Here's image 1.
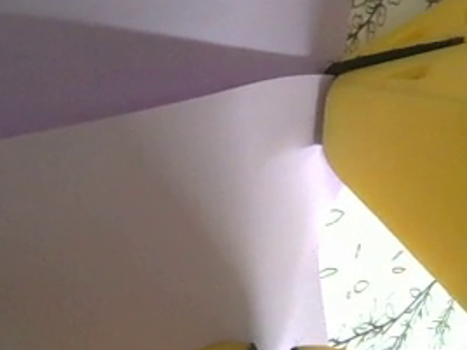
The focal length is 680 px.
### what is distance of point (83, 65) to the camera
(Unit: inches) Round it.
3

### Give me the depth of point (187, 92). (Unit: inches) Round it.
4

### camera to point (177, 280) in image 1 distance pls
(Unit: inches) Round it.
4

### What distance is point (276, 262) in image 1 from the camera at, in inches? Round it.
5

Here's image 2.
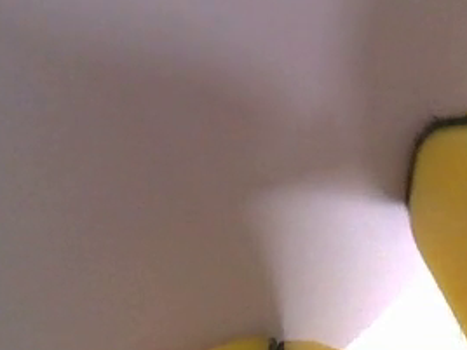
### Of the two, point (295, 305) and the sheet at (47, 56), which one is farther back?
point (295, 305)

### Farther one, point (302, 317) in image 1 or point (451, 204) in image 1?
point (302, 317) in image 1

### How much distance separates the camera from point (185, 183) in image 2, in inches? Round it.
3

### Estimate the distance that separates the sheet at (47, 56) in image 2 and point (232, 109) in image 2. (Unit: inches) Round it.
1

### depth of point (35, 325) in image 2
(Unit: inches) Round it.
3

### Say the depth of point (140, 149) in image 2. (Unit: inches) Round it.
3

